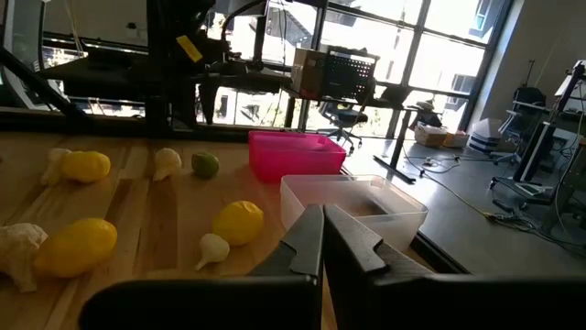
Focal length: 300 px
[INFO] TCP correction for the garlic at pixel <214, 247>: left by 104 mm and down by 144 mm
[INFO] TCP lateral offset to the pink bin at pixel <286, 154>: left by 34 mm
[INFO] forward distance from the jaw tips along the approach axis to the garlic at pixel <214, 247>: 181 mm
[INFO] forward gap from fingertips along the approach axis to the pink bin: 426 mm
